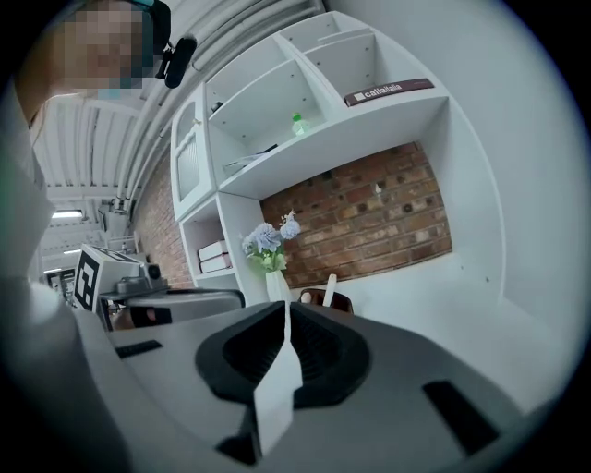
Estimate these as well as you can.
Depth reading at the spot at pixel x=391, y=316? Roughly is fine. 307 millimeters
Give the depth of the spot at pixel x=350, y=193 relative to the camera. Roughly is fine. 517 millimeters
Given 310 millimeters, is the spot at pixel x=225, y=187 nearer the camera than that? No
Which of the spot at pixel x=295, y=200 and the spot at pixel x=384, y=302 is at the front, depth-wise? The spot at pixel x=384, y=302
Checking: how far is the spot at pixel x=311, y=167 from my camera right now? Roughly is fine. 433 millimeters
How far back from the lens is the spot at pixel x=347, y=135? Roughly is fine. 289 millimeters
